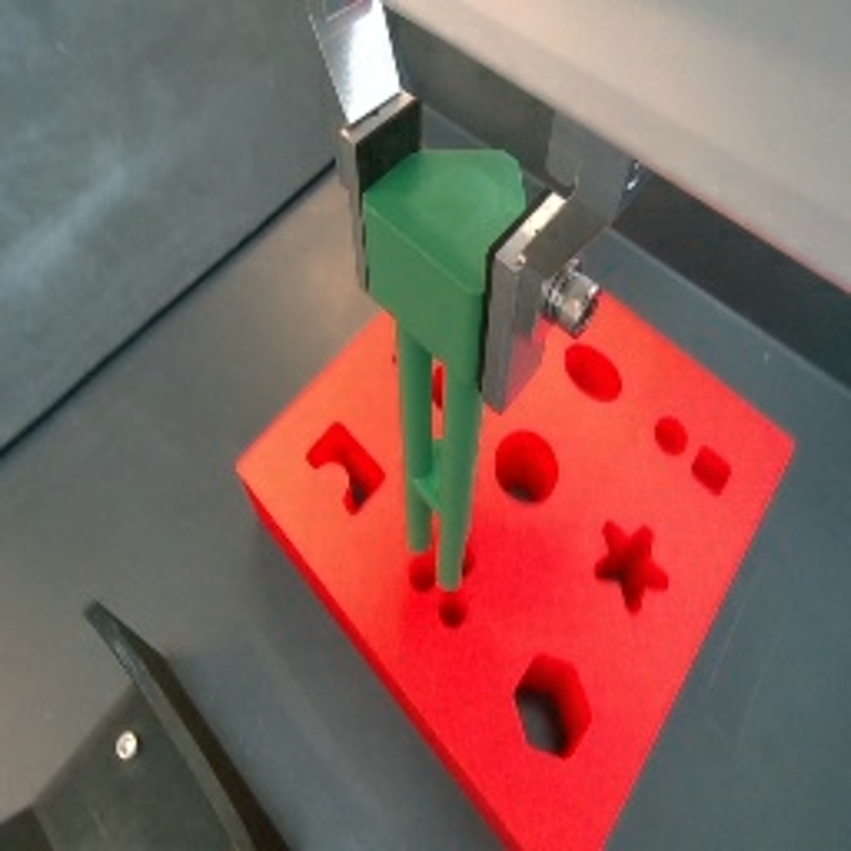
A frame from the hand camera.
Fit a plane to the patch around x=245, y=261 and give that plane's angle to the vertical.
Around 90°
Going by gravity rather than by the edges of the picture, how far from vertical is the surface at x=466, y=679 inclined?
Around 89°
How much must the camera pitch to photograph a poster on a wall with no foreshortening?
Around 58°
